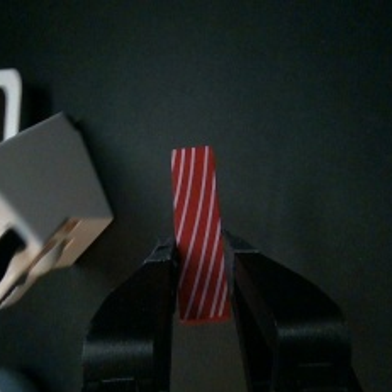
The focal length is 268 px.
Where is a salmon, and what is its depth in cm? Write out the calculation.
Location: (199, 231)
Endpoints: (174, 236), (222, 233)
Size in pixels = √((222 - 174)² + (236 - 233)²) = 48 px
Physical size ≈ 2.3 cm
Distance = focal length × physical size / size in pixels = 268 × 2.3 / 48 = 12.8 cm
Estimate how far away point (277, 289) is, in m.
0.086
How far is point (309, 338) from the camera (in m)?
0.071
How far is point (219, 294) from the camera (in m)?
0.126
